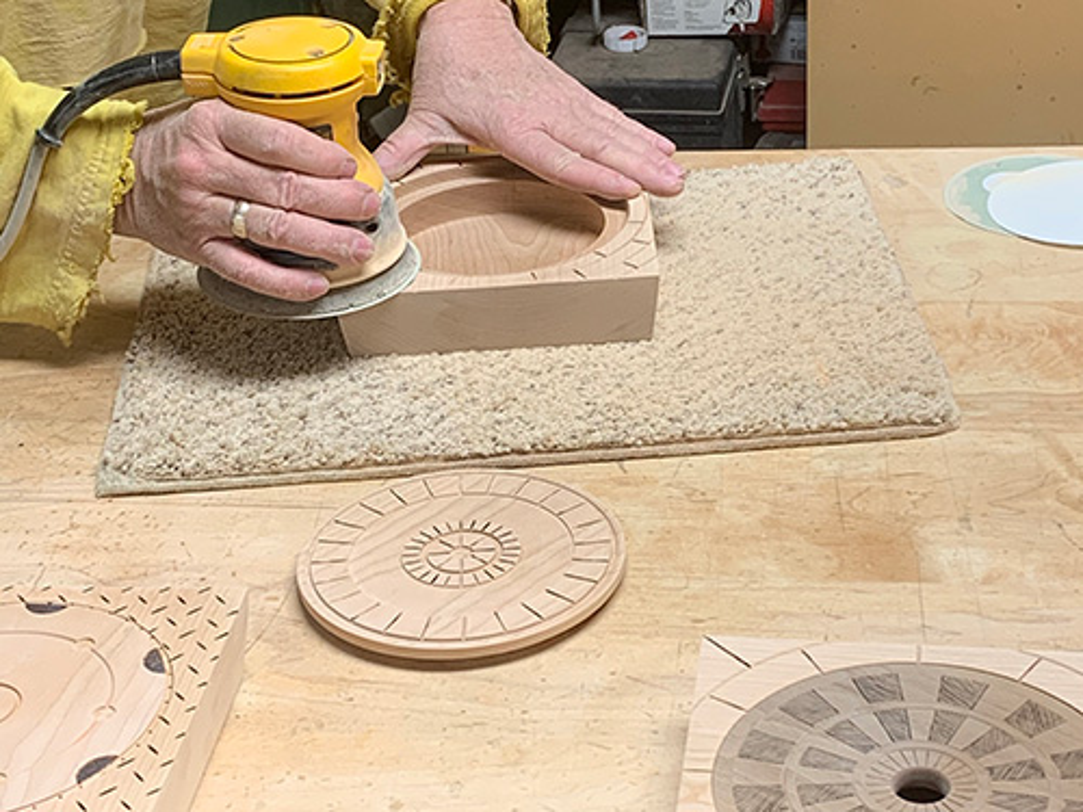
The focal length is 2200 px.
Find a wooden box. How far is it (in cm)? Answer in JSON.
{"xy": [512, 267], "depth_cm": 153.8}
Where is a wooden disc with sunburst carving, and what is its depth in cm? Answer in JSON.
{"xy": [462, 566], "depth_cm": 122.5}
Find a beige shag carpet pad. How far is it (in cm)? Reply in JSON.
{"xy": [696, 386], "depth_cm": 139.7}
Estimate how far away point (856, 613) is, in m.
1.206
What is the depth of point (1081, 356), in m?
1.421
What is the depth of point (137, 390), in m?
1.435
